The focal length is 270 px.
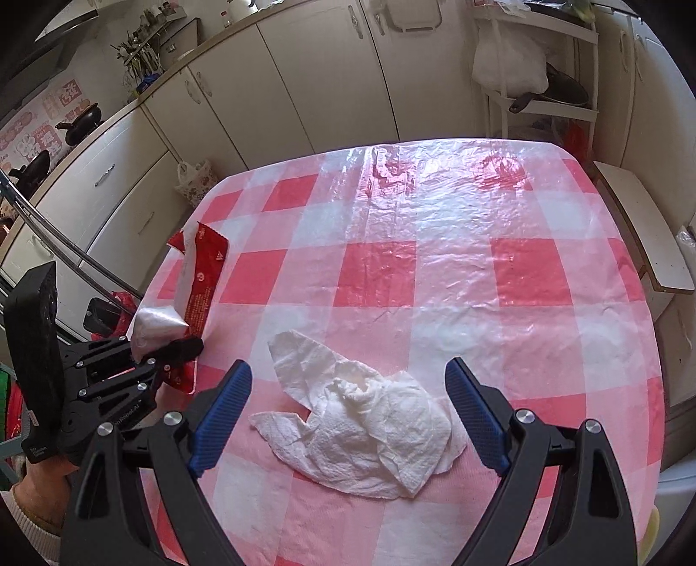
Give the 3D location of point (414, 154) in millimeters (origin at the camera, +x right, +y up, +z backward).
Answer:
(71, 144, -251)

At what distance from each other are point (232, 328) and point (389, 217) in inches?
6.06

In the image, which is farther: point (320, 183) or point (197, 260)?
point (320, 183)

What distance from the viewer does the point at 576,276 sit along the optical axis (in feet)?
0.436

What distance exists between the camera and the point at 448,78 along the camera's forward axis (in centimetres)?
64.5

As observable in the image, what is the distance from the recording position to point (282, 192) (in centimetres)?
28.3

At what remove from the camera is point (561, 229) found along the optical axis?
0.506 feet

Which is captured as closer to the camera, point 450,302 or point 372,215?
point 450,302

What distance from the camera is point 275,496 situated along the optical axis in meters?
0.117

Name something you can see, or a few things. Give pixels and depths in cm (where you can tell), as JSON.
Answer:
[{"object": "table", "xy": [457, 279], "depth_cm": 16.3}, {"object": "crumpled white paper towel", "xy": [370, 422], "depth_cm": 12.2}, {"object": "bench", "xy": [644, 235]}]

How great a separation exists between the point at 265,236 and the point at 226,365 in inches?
5.01

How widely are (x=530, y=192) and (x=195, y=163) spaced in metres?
1.471

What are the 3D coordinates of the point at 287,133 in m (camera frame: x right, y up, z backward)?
(-0.258, 0.672, -0.978)

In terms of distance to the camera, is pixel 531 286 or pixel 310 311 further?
pixel 310 311

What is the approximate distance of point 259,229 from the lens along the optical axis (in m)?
0.255

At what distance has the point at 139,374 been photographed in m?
0.130

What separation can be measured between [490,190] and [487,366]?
15.3cm

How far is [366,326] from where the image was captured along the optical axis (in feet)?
0.541
